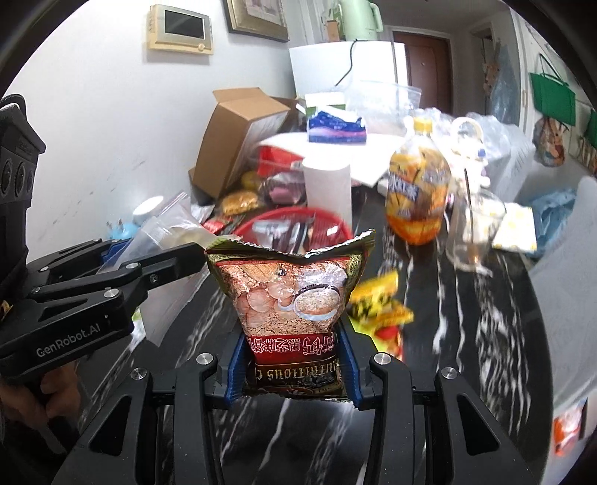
What distance separates the point at (146, 260) from the point at (333, 415), in inches?
Approx. 8.4 inches

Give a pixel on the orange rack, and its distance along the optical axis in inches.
Not in the image

Do you have the yellow cap in sight? Write 1 for yes and 0 for no.
1

Point to a white paper-towel roll.
(328, 190)

